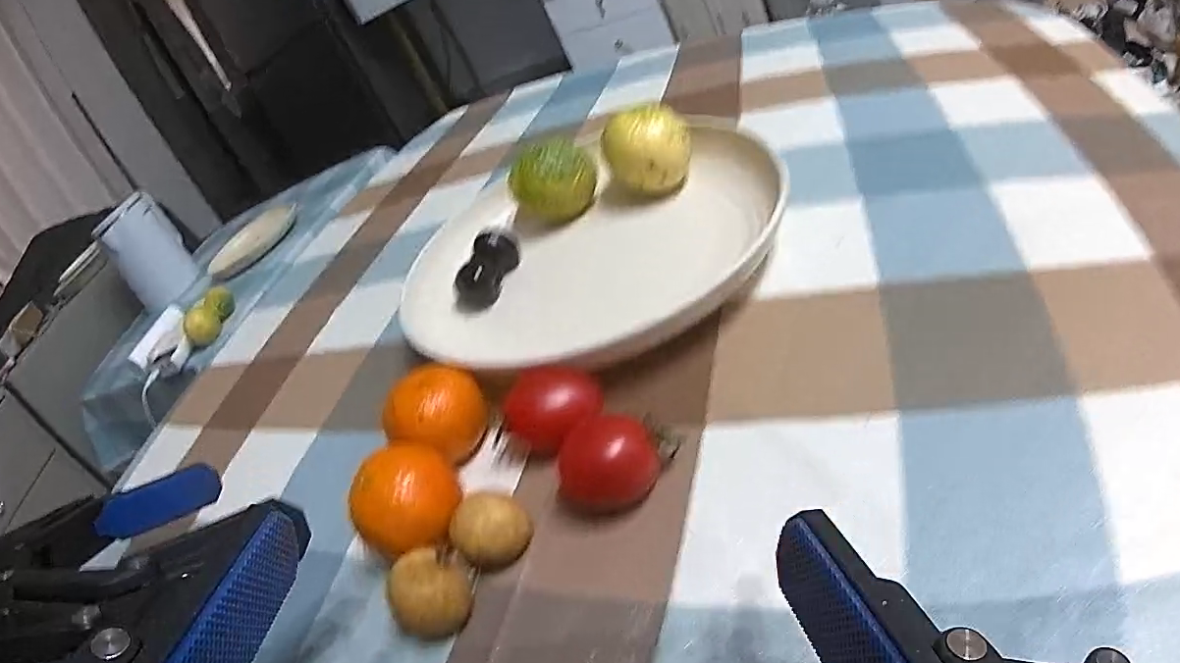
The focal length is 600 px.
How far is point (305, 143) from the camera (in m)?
2.41
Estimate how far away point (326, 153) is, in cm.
240.6
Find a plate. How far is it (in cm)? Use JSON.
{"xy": [597, 290], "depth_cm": 27.5}
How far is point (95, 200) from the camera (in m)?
2.81
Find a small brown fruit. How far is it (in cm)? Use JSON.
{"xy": [428, 591], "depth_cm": 16.4}
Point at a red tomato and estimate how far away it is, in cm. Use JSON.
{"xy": [548, 401], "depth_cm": 20.1}
